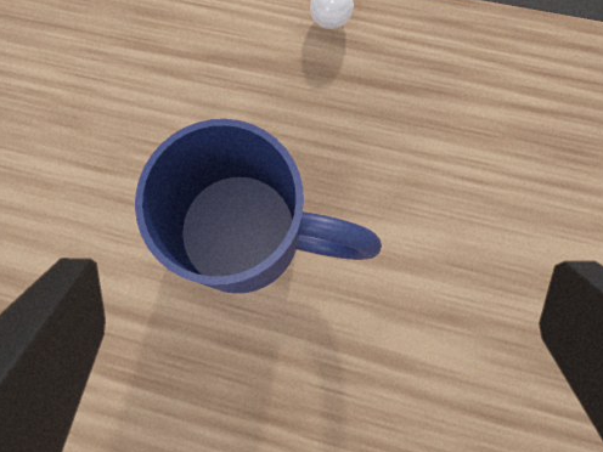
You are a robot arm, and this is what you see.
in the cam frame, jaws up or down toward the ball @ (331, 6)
Up
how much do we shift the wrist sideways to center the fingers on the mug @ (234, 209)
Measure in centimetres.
2.8 centimetres to the left
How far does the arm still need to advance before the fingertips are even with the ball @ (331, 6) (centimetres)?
Around 22.6 centimetres
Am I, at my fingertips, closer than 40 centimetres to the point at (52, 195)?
Yes
